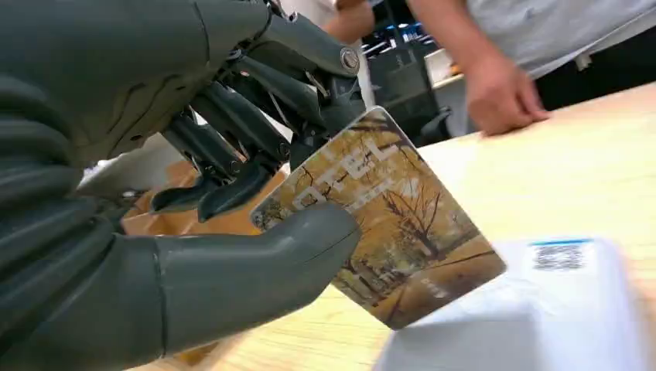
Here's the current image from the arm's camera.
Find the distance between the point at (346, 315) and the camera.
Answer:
238 millimeters
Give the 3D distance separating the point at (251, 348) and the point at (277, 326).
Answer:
24 millimeters
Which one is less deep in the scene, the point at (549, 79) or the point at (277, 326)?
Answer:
the point at (277, 326)
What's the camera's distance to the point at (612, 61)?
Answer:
413 millimeters
